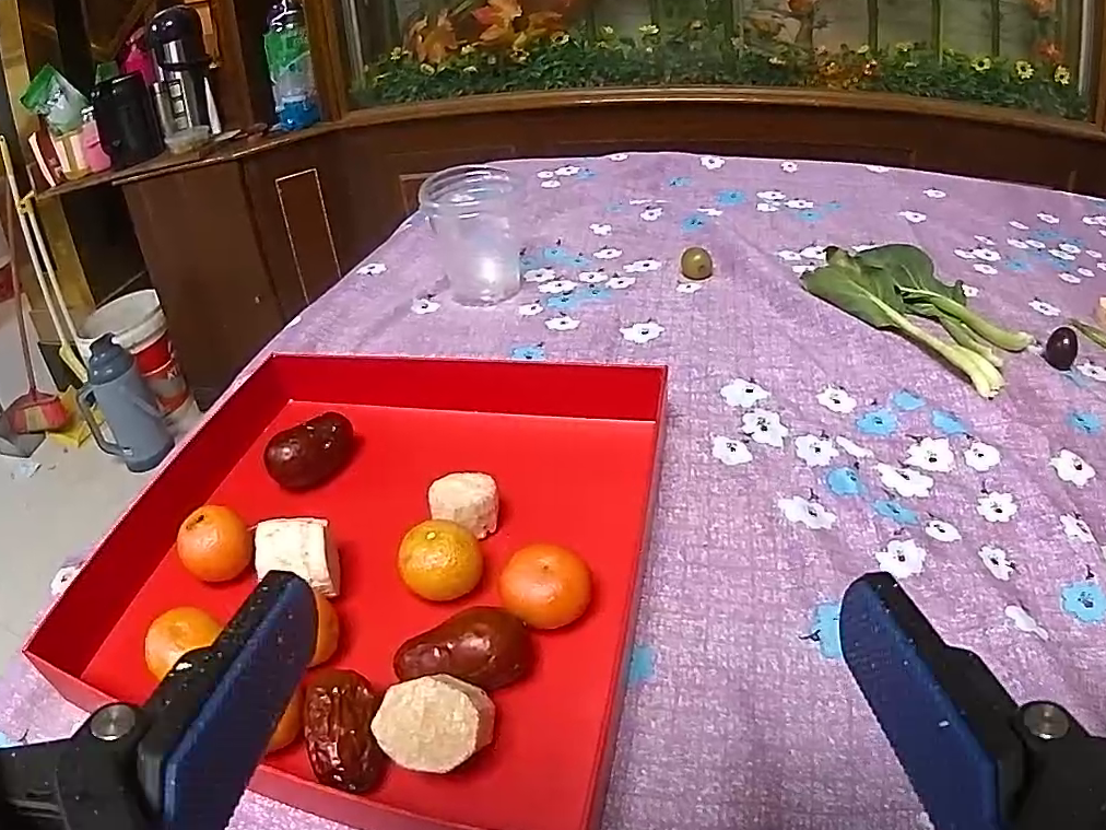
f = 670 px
Would choosing the orange located at column 439, row 554 be an error if the request was for whichever of the orange located at column 439, row 554 and the dark round plum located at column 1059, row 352 is further left in the image? no
One person says the orange located at column 439, row 554 is left of the dark round plum in the camera view; another says right. Which word did the correct person use: left or right? left
